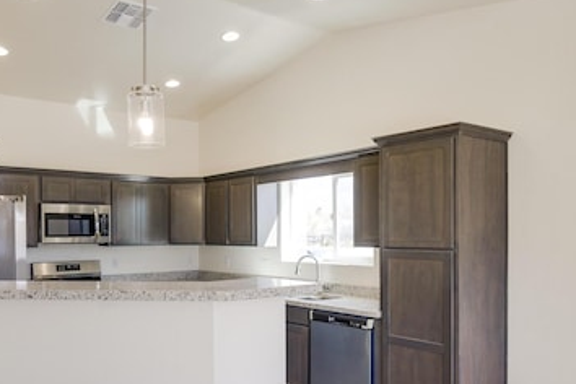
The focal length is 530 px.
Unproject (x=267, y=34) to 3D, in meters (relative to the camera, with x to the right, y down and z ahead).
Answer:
(-0.21, -1.41, 4.98)

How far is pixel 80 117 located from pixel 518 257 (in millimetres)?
4576

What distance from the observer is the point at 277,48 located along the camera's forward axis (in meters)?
5.26

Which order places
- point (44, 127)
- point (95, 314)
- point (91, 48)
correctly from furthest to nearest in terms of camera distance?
point (44, 127)
point (91, 48)
point (95, 314)

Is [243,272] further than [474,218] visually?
Yes

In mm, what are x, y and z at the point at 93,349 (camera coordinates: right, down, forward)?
(-883, 711, 2246)

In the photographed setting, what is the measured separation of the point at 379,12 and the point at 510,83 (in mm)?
1100

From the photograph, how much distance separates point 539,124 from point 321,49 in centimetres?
221

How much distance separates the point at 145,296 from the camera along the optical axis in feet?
6.80

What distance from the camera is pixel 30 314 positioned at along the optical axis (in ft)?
7.47

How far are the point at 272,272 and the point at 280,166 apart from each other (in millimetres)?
1168

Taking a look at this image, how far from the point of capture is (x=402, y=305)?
372cm

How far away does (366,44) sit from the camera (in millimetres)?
4846

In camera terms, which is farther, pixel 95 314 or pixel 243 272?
pixel 243 272

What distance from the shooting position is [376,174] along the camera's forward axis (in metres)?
4.32

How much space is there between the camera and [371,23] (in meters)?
4.64

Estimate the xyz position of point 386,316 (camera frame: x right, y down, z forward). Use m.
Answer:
(0.69, 0.90, 3.82)

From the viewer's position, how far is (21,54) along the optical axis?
459cm

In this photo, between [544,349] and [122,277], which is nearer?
[544,349]

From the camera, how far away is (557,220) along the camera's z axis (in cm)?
366

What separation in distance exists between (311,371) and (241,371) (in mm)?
2133

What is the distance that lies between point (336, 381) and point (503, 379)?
3.87 feet

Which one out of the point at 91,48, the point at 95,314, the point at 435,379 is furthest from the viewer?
the point at 91,48
